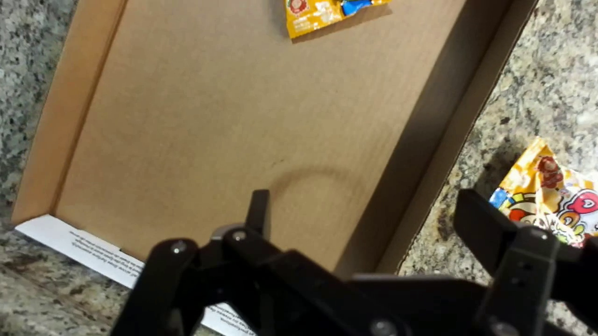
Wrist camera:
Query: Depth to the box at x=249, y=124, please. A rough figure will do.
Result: roughly 31cm
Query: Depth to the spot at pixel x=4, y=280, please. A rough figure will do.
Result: roughly 25cm
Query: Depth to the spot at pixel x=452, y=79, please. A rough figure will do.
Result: roughly 29cm
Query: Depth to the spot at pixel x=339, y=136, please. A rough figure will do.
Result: roughly 30cm
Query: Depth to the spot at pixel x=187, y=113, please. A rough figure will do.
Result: roughly 32cm
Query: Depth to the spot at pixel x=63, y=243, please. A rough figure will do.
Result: roughly 32cm
